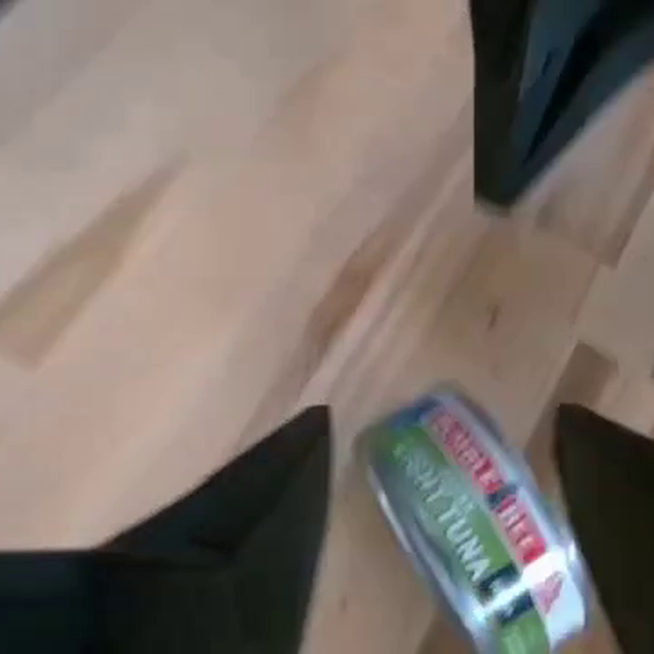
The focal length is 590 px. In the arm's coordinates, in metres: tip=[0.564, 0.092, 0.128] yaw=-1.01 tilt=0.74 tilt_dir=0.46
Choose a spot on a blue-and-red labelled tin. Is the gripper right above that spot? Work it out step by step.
Blue-and-red labelled tin: at (484, 535)
Going straight down, the gripper lands at: (395, 496)
Gap right in the picture ≈ 0.017 m
Gap up in the picture ≈ -0.016 m
Picture right, in the arm's axes = (cos(yaw), sin(yaw)) = (cos(-1.01), sin(-1.01)) = (0.532, -0.847)
Picture up, in the arm's axes = (-sin(yaw), cos(yaw)) = (0.847, 0.532)
Move = gap right × picture right + gap up × picture up = 0.017 × (0.532, -0.847) + (-0.016) × (0.847, 0.532) = (-0.005, -0.023) m
Target = tip + move = (0.564, 0.092) + (-0.005, -0.023) = (0.559, 0.069) m
Distance to move = √((-0.005)² + (-0.023)²) = 0.024 m
Lined up (within 0.02 m)? 0.024 ≥ 0.02, so no
